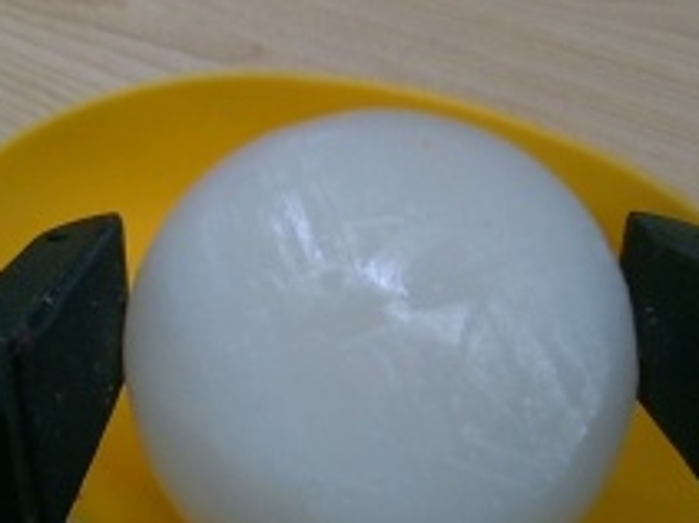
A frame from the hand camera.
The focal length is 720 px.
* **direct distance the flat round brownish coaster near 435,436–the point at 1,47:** No flat round brownish coaster in this image
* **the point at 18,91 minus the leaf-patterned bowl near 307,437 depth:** Not in frame
* **the point at 677,259 vs the point at 38,64 closest:** The point at 677,259
* **yellow bowl (x, y):** 38,177
